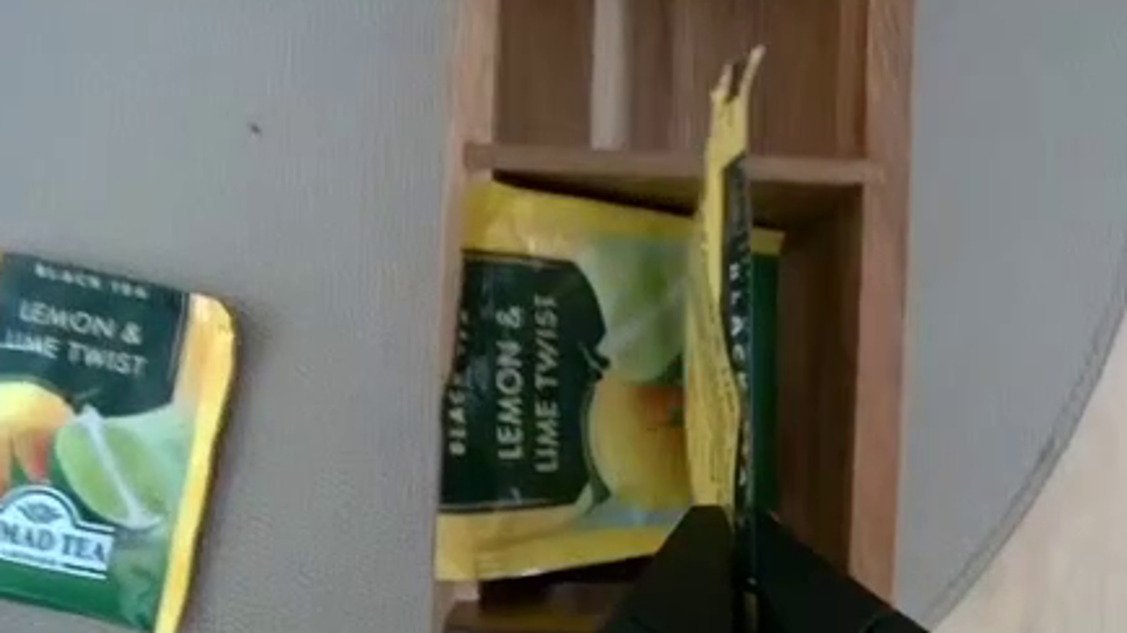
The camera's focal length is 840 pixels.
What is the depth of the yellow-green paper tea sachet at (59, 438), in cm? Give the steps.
True size ≈ 7.5 cm
Edge pixels: (26, 601), (93, 273)
Apparent size = √((93 − 26)² + (601 − 273)²) = 335 px
Distance from the camera = focal length × true size / apparent size = 840 × 7.5 / 335 = 18.8 cm
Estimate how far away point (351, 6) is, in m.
0.190
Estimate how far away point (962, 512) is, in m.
0.199
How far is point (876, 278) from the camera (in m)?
0.147
